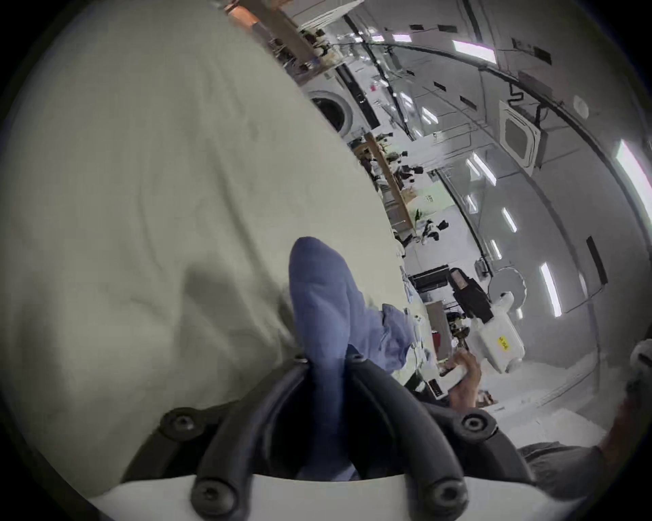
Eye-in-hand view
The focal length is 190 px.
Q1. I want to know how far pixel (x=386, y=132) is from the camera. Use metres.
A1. Approx. 5.922 metres

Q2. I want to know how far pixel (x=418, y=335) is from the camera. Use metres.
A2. Approx. 0.769 metres

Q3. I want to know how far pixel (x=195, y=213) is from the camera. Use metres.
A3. Approx. 0.114 metres

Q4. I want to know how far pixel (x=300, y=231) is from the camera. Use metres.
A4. Approx. 0.236 metres

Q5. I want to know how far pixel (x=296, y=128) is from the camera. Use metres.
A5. Approx. 0.348 metres

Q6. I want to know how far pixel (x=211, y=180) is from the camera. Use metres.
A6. Approx. 0.133 metres

